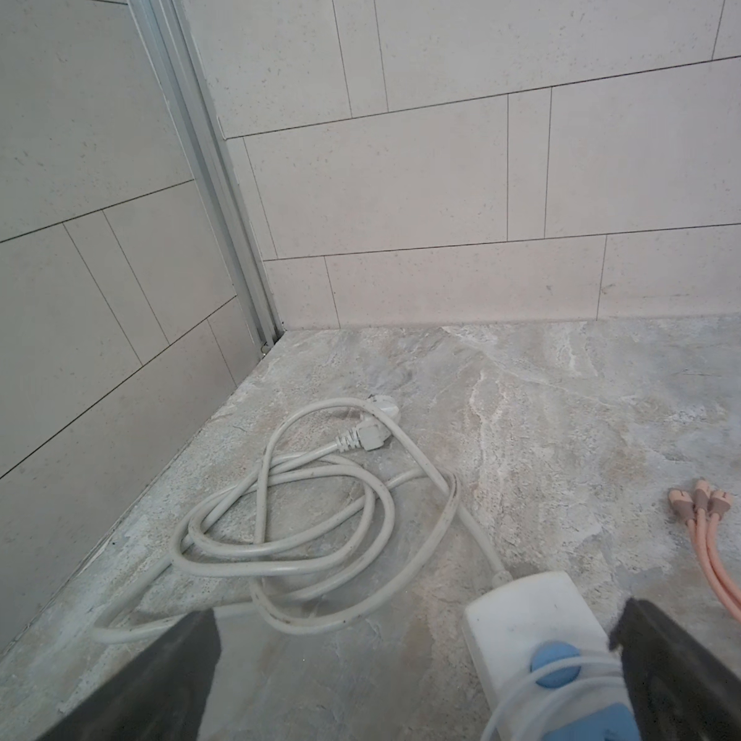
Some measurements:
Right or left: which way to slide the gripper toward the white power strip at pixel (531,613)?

right

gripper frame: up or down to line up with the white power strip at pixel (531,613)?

down

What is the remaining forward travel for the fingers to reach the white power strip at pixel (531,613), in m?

around 0.053 m

